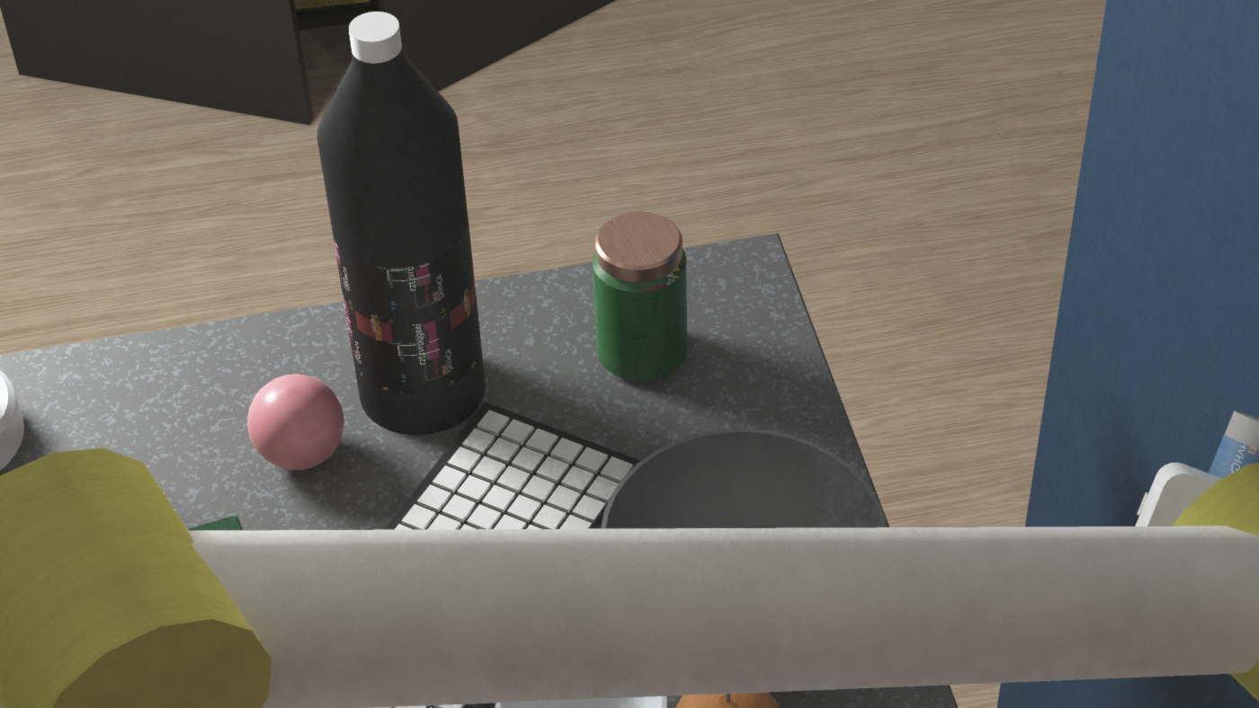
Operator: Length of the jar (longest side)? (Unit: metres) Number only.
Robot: 0.12
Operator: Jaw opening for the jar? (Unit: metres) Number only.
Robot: 0.06
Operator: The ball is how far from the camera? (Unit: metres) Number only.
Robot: 1.43
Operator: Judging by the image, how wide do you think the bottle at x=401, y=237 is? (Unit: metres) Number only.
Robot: 0.09
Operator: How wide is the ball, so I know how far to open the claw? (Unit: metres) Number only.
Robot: 0.06
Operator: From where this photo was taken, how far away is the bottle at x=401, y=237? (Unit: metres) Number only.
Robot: 1.37
